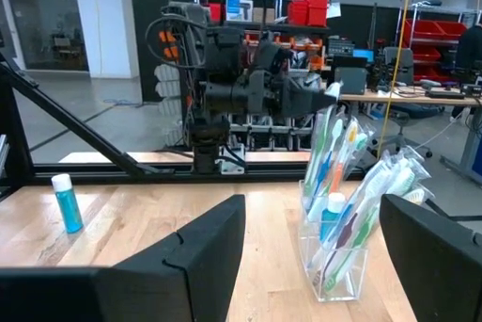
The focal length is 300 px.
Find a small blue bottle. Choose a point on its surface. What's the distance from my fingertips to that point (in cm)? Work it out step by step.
Where the fingertips would meet: at (312, 205), depth: about 10.9 cm
Small blue bottle: at (61, 180), depth: about 44.7 cm
Forward = object depth - fingertip depth = 44.7 - 10.9 = 33.8 cm
Right of the fingertips: about -34.1 cm
Down from the fingertips: about 2.1 cm
Straight-line distance = sqrt(forward^2 + right^2 + down^2) = sqrt(33.8^2 + (-34.1)^2 + 2.1^2) = 48.1 cm
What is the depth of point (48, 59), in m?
4.827
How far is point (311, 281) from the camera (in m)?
0.395
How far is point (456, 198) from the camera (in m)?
2.409
